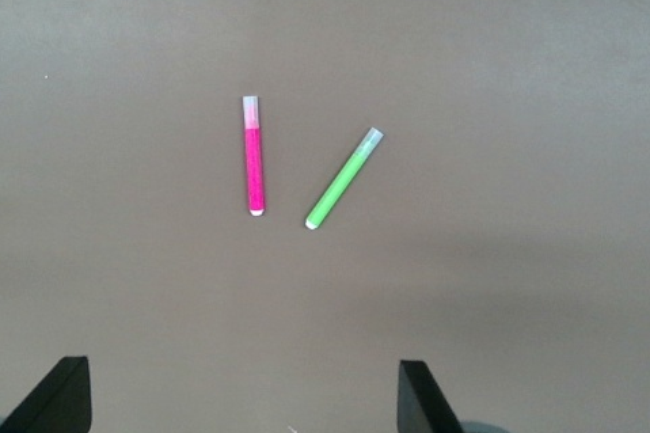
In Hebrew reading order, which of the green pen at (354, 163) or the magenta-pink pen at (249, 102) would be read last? The magenta-pink pen.
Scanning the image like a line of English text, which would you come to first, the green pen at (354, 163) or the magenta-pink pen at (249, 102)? The magenta-pink pen.
